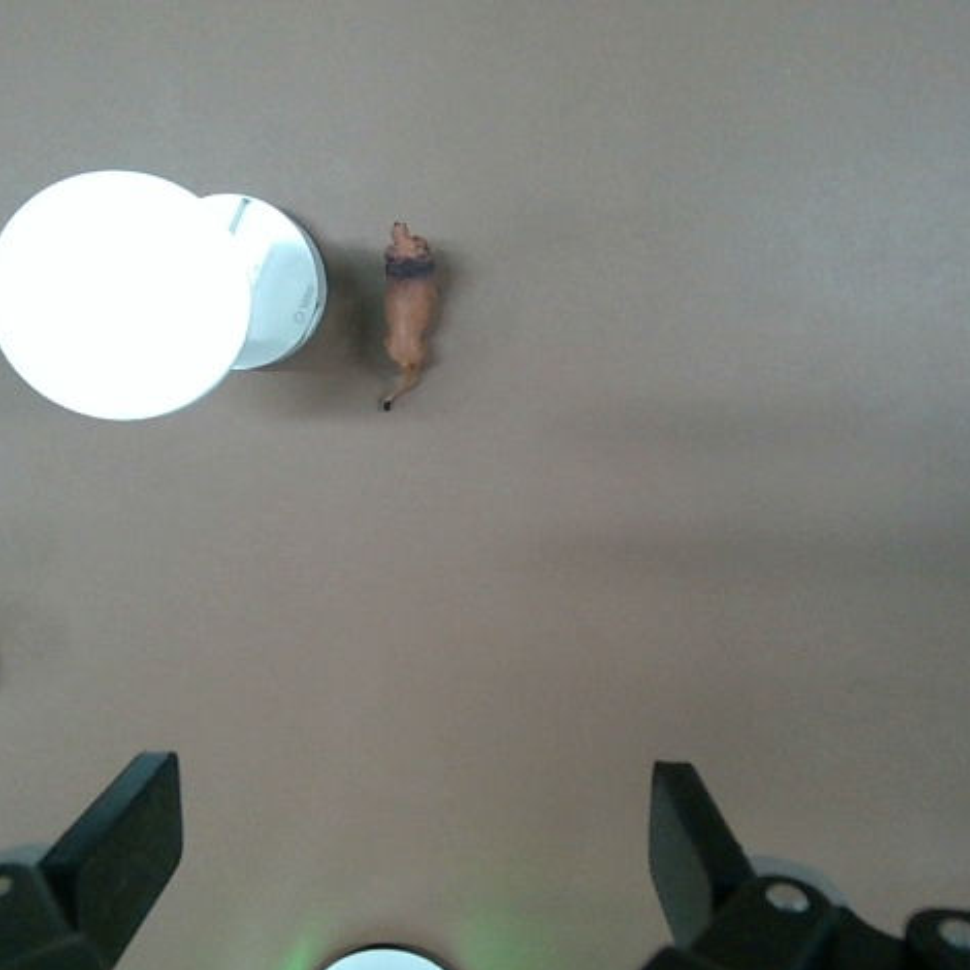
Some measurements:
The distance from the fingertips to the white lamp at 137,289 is 29.5 centimetres.
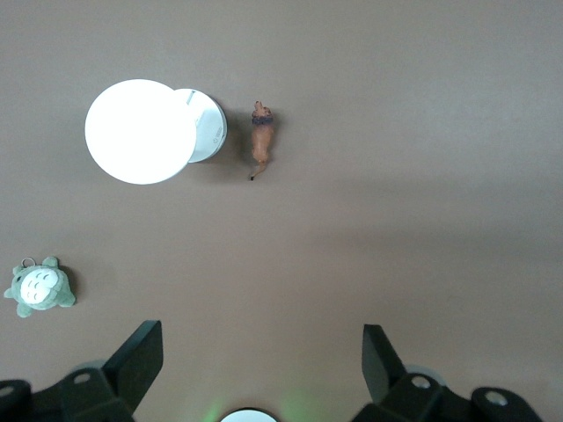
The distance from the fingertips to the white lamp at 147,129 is 29.3 centimetres.
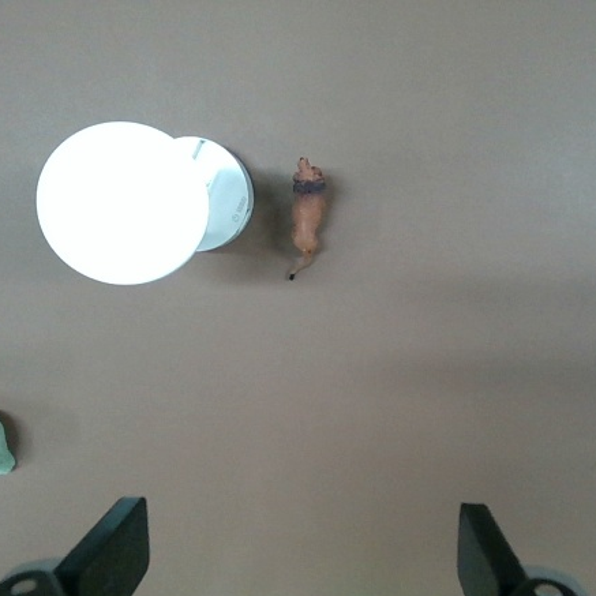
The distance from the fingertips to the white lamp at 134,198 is 29.1 centimetres.
